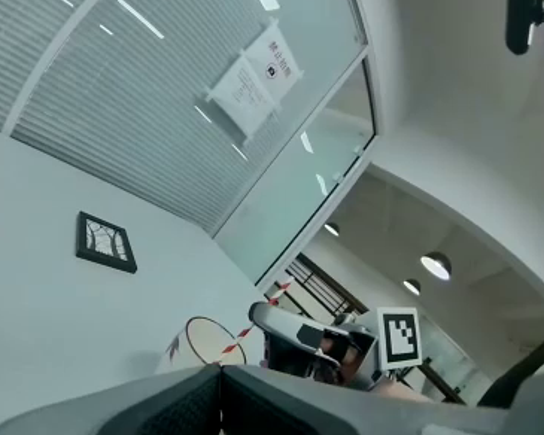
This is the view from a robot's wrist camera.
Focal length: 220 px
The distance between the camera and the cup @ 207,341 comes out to 22.2 centimetres.
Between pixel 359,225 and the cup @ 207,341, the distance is 601.6 centimetres.
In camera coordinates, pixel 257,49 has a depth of 88.9 centimetres.
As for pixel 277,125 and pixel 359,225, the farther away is pixel 359,225.
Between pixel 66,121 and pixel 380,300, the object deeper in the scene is pixel 380,300.
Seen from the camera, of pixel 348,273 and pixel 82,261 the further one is pixel 348,273.
